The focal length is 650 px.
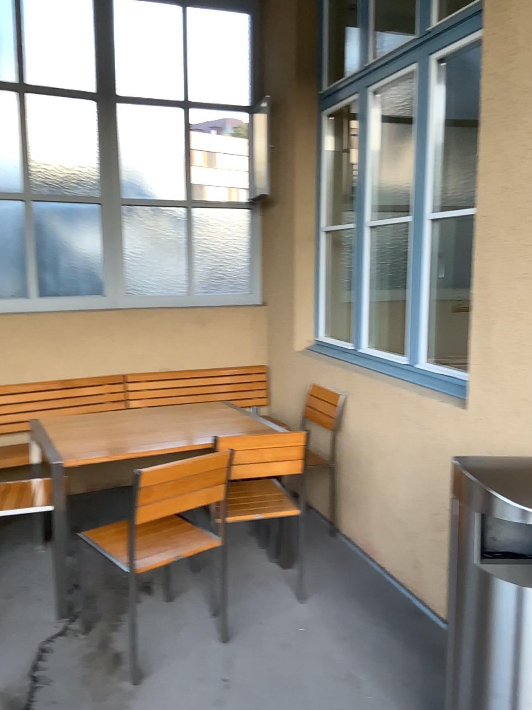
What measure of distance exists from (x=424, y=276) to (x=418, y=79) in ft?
3.08

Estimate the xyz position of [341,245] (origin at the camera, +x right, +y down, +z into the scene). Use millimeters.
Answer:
(529, -763, 4530)

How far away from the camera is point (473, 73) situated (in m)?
3.06

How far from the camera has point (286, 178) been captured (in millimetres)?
4483

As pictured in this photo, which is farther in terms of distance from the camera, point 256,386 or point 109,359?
point 256,386

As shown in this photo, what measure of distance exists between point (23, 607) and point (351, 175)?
127 inches

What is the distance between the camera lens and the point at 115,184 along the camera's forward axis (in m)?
4.59

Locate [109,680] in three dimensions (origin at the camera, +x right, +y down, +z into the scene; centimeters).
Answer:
(-60, 124, 249)

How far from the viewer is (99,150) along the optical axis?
14.8 feet

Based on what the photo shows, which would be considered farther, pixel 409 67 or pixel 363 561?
pixel 363 561

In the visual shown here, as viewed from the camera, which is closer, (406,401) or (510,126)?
(510,126)

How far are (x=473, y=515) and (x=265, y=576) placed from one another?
1799 mm

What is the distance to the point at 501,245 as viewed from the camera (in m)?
2.41

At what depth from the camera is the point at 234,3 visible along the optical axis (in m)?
4.66

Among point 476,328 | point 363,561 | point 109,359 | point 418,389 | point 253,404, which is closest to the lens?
point 476,328

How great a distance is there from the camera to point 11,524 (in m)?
3.90

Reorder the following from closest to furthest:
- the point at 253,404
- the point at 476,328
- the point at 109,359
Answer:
the point at 476,328 < the point at 109,359 < the point at 253,404

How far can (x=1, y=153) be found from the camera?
4.24 meters

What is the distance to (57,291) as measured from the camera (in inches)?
179

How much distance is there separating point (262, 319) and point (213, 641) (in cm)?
267

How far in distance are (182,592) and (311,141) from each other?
2894 millimetres

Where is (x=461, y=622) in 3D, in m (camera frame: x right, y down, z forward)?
(0.53, 0.73, 1.79)

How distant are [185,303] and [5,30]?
214 centimetres
